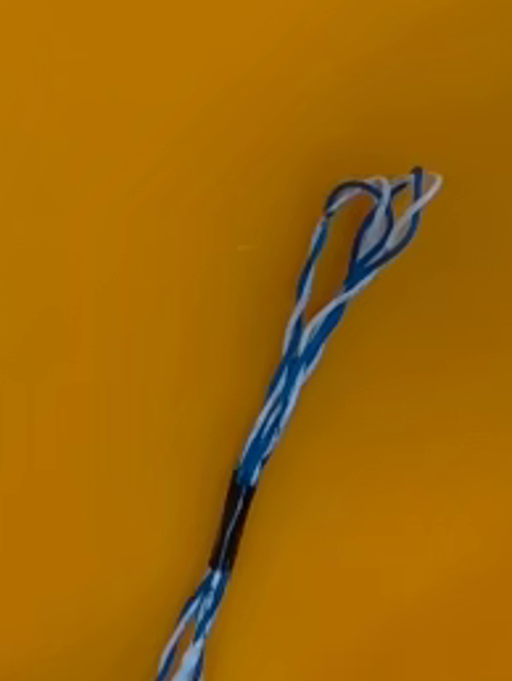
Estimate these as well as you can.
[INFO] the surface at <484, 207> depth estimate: 175mm
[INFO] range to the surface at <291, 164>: 168mm
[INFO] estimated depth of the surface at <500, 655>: 207mm
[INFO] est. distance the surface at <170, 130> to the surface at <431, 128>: 42mm
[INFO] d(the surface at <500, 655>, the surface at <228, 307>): 87mm
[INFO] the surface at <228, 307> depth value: 176mm
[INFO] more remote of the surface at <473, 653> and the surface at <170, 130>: The surface at <473, 653>
